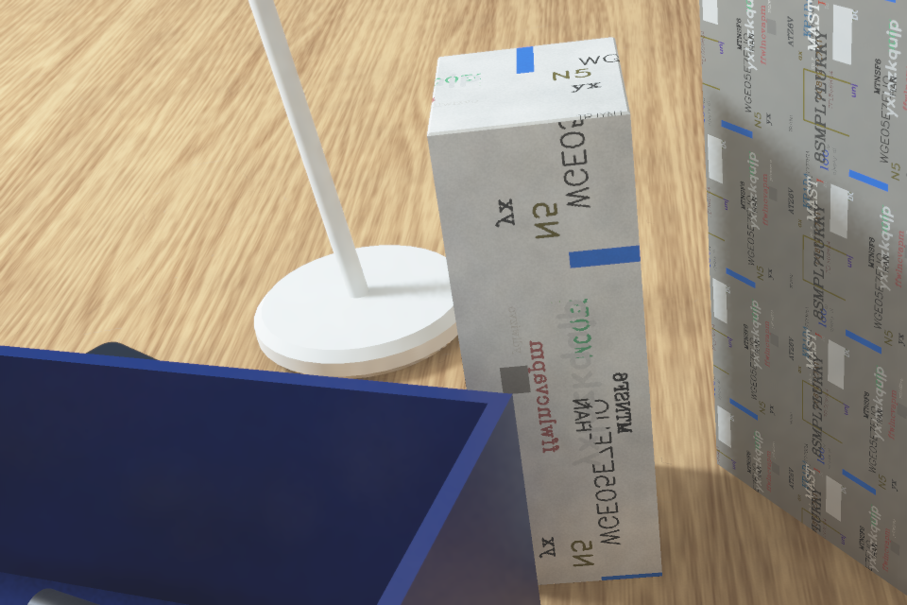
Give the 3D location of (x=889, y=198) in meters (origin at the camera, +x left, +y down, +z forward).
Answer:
(-0.140, -0.033, 0.412)

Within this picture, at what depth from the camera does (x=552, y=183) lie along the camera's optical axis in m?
0.421

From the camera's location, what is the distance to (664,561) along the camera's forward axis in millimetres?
514

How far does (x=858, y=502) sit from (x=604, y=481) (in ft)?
0.315

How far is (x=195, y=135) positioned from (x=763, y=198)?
2.001 feet

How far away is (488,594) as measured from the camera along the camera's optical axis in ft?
1.339

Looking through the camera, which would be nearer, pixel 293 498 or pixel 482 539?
pixel 482 539

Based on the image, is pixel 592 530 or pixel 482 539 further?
pixel 592 530

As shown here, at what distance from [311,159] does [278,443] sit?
244mm

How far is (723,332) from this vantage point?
1.705 feet

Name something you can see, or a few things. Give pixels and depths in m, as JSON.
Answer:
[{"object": "box", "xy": [554, 290], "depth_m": 0.442}]

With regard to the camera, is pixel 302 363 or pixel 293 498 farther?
pixel 302 363

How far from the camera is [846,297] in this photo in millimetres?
448

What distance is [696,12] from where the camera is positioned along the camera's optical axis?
3.518ft

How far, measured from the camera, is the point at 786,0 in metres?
0.419

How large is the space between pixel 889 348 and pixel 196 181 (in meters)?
0.583

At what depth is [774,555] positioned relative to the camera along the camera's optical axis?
50.8 cm

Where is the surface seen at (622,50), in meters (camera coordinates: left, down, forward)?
(-0.134, -0.199, 1.019)
